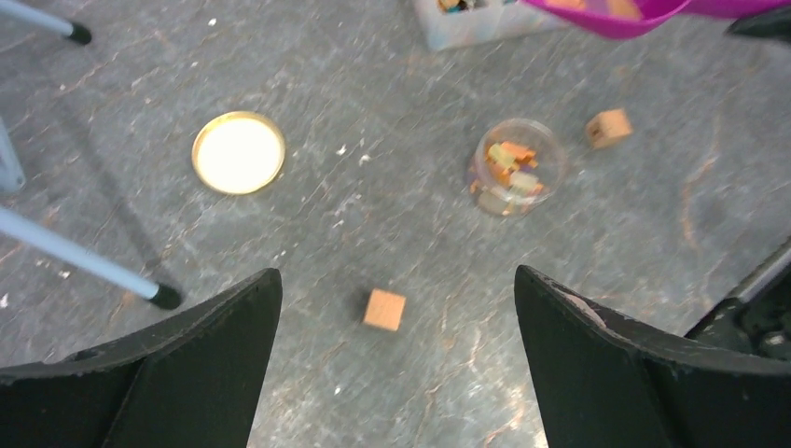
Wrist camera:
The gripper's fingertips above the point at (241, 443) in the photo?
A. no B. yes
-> B
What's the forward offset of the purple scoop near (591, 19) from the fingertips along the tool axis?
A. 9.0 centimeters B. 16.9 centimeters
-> B
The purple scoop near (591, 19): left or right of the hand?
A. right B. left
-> A
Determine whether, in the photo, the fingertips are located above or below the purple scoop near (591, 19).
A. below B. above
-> A
